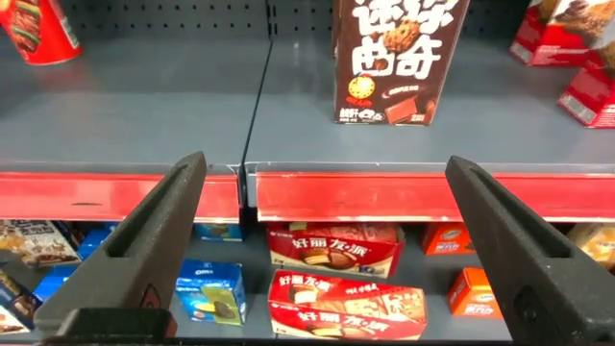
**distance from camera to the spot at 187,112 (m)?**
~0.317 m

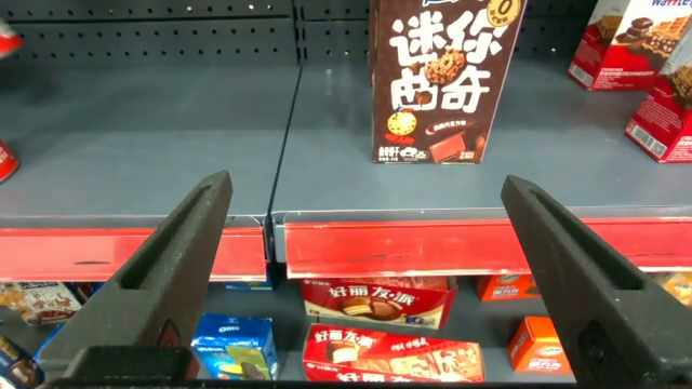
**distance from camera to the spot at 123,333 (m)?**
~0.065 m

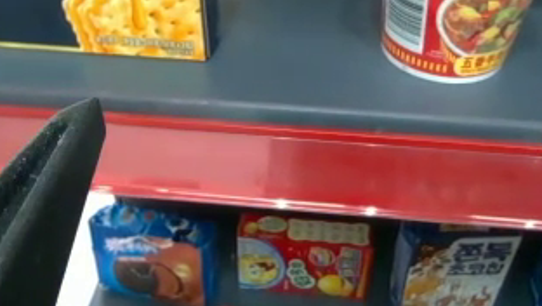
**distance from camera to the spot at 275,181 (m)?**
~0.225 m

